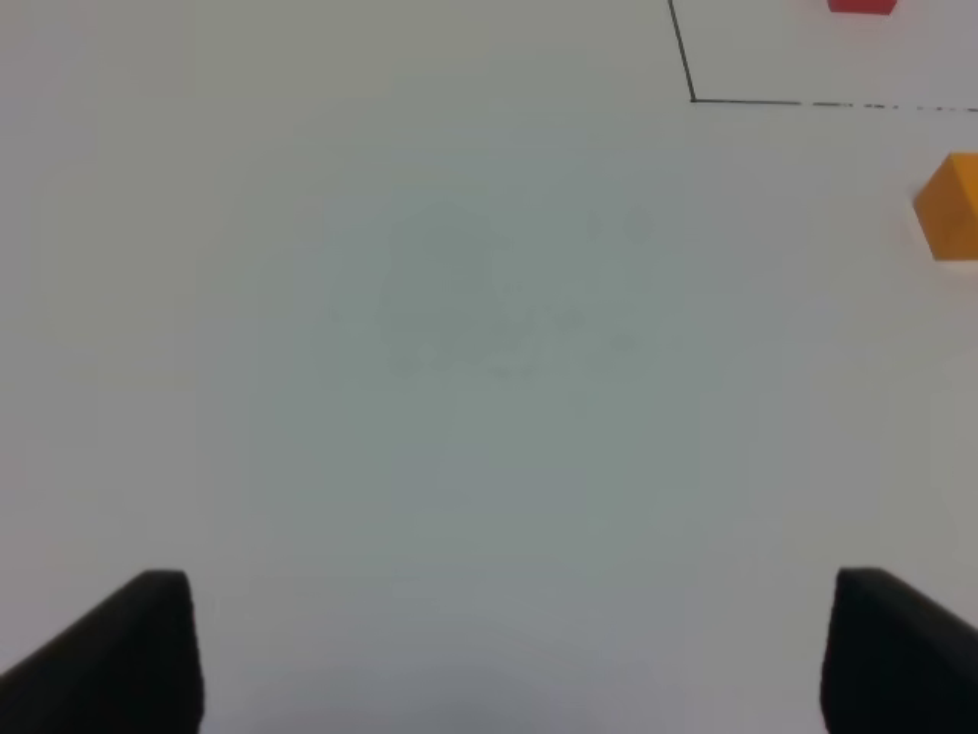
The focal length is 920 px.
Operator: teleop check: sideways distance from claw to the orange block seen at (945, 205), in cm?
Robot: right by 23.3
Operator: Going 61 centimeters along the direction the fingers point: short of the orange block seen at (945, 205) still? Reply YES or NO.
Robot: NO
